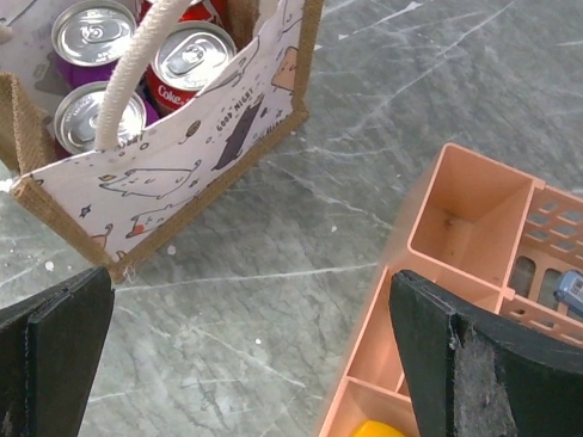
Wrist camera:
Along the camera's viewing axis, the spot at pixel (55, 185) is 22.8 cm out.
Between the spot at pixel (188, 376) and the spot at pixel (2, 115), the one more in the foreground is the spot at pixel (2, 115).
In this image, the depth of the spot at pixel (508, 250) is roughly 30.3 cm.
